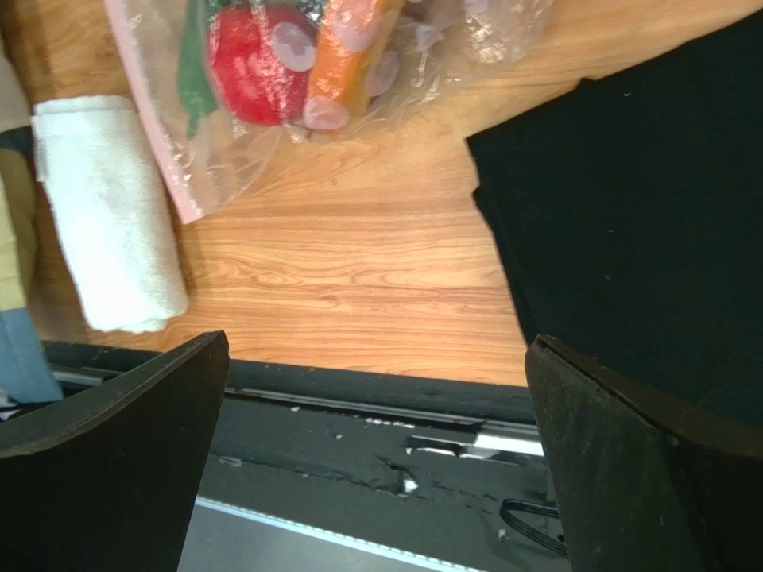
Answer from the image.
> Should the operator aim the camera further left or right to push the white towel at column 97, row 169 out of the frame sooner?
Right.
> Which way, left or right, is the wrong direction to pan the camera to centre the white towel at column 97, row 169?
Right.
